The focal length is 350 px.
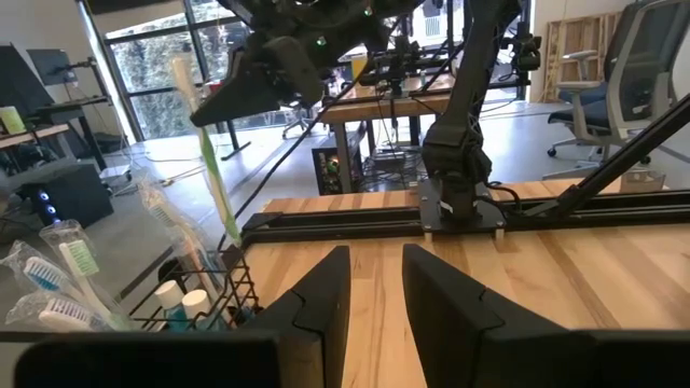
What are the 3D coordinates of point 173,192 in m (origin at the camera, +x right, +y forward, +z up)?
(-1.754, 3.497, 0.049)

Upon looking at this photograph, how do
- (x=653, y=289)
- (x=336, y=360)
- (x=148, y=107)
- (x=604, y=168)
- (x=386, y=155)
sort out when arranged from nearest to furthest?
(x=336, y=360) → (x=653, y=289) → (x=604, y=168) → (x=386, y=155) → (x=148, y=107)

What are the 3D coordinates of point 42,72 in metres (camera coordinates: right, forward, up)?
(-2.919, 3.307, 1.193)

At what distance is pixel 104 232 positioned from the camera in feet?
9.46

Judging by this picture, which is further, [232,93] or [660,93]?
[660,93]

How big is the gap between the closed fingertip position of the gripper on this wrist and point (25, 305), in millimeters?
252

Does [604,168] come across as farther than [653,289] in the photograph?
Yes

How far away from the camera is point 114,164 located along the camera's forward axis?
414.4 centimetres

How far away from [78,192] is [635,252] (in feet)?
12.13

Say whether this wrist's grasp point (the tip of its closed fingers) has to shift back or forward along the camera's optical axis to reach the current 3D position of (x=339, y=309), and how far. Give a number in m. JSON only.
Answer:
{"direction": "back", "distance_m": 0.039}

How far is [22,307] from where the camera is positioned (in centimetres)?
22.3

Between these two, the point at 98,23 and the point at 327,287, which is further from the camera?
the point at 98,23

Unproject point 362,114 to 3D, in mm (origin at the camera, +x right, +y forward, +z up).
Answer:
(79, 1781, 420)

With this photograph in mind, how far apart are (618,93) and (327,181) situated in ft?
5.92

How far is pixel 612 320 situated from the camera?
1.177 ft

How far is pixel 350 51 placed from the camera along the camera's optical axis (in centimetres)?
36.1

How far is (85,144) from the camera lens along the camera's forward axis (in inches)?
145.09

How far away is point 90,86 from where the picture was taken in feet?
12.28

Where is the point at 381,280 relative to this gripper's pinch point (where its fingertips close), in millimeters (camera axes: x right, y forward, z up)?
(36, 366, -95)

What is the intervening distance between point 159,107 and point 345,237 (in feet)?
16.89

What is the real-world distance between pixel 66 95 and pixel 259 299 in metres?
4.35

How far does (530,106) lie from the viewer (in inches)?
159.68

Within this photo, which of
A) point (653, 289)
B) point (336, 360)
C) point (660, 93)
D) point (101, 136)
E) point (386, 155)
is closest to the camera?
point (336, 360)

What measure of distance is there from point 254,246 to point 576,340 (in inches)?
23.89

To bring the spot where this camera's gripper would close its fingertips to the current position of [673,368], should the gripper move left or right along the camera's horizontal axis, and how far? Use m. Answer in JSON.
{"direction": "right", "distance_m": 0.024}

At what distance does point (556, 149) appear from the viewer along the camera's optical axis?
9.616ft

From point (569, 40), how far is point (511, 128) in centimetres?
109.2
